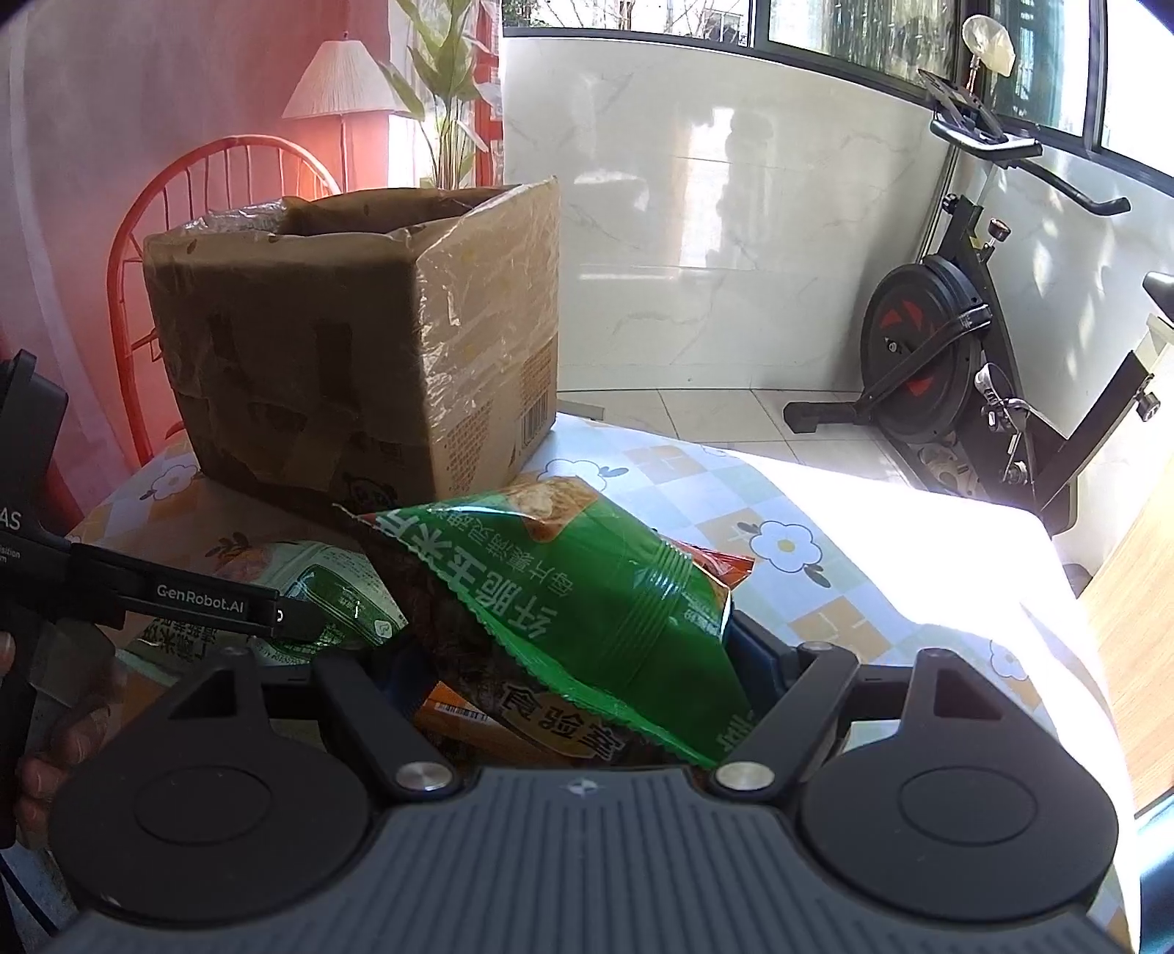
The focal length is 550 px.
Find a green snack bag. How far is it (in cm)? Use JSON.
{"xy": [605, 621], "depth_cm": 10.5}
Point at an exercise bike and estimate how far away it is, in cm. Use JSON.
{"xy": [939, 372], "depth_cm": 109.2}
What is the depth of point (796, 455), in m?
1.35
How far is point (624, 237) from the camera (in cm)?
130.3
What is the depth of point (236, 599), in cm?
19.5
